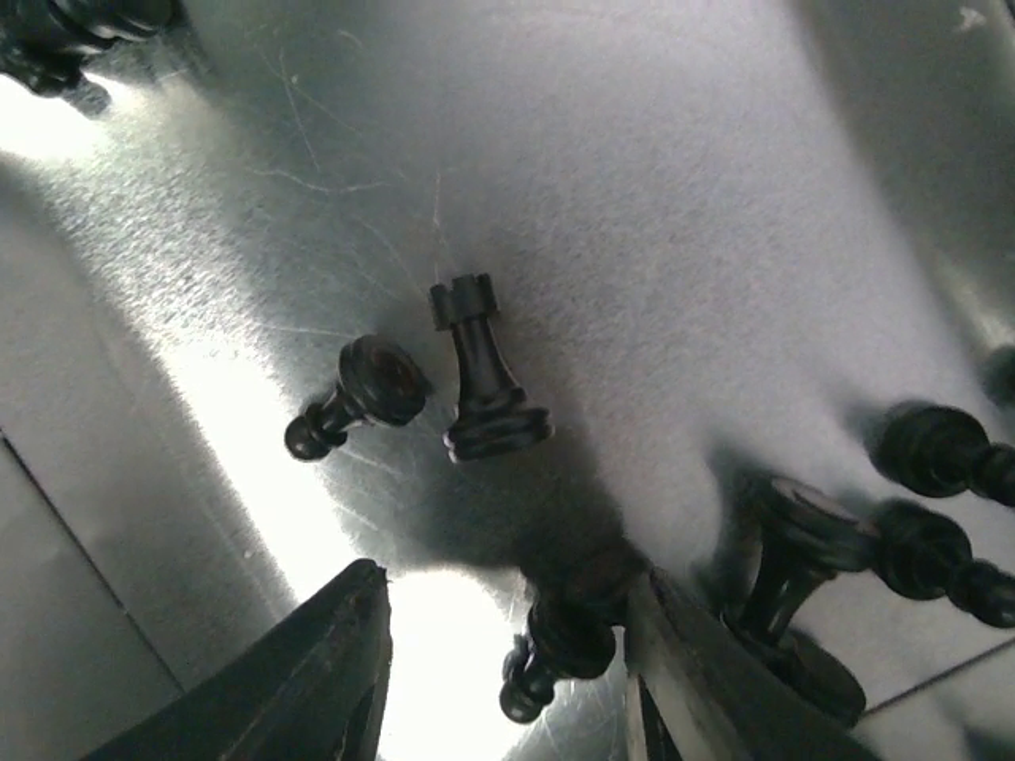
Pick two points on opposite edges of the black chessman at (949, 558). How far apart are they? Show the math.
Actual span ≈ 1.2 cm
Edge pixels: (936, 598), (960, 527)
Apparent span = √((960 - 936)² + (598 - 527)²) = 75 px
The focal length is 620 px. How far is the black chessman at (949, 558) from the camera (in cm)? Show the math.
Distance = focal length · actual span / apparent span = 620 · 1.2 / 75 = 9.9 cm
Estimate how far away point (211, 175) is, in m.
0.106
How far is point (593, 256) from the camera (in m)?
0.107
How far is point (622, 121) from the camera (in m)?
0.103
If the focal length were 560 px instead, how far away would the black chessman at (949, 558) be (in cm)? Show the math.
Distance = focal length · actual span / apparent span = 560 · 1.2 / 75 = 9.0 cm
